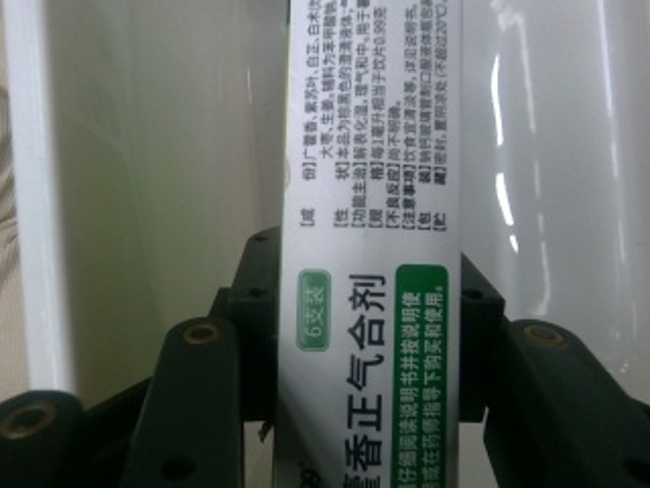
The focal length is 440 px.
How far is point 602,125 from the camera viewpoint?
0.635ft

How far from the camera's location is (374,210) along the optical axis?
0.239 feet

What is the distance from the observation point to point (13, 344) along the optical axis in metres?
0.241

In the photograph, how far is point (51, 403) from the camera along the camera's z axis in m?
0.059

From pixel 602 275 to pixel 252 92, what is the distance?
170 mm

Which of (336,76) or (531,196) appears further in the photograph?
(531,196)

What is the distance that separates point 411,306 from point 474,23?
0.558ft

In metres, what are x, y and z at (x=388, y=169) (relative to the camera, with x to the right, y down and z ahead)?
(0.010, -0.012, 0.073)

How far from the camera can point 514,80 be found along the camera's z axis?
195 millimetres

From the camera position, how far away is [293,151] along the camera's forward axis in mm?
74

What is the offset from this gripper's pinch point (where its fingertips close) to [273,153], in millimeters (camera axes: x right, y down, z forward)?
(-26, -47, 84)

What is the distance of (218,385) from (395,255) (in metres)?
0.034

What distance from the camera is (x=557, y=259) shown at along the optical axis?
0.637 feet

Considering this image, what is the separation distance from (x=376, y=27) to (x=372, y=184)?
1.03 inches

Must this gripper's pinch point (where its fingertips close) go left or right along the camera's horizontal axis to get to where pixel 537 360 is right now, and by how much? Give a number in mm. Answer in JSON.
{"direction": "right", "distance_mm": 29}

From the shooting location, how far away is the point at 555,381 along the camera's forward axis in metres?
0.064

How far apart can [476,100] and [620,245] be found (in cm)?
8.7

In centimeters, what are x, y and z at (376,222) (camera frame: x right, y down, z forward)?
(0.8, -0.3, 7.3)

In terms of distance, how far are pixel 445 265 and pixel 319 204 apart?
2.3 cm

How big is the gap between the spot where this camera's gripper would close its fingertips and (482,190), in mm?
111

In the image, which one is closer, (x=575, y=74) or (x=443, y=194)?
(x=443, y=194)

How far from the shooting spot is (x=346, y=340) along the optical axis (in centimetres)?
7.3

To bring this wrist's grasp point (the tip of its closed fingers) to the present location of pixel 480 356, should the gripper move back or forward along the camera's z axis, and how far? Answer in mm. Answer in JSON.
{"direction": "back", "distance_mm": 32}

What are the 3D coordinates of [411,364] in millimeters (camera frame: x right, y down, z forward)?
(14, 20, 73)

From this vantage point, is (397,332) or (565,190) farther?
(565,190)
